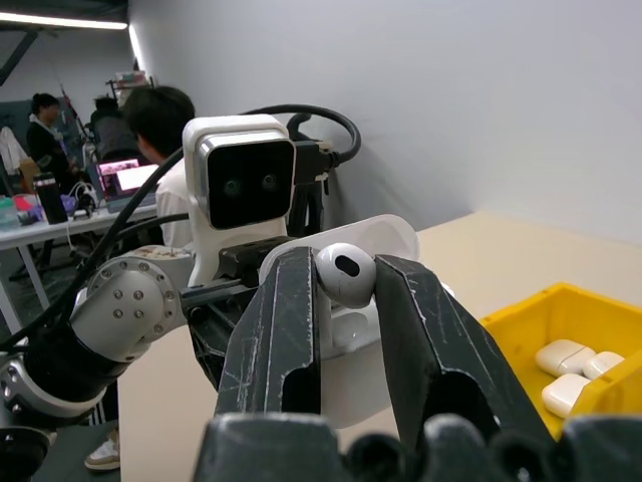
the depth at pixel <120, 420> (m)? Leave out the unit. 0.398
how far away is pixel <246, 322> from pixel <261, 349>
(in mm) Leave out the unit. 7
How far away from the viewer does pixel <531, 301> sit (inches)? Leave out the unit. 15.2
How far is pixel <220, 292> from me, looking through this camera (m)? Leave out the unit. 0.186
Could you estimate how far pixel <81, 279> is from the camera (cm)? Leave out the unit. 22.8
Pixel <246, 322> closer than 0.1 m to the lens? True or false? true
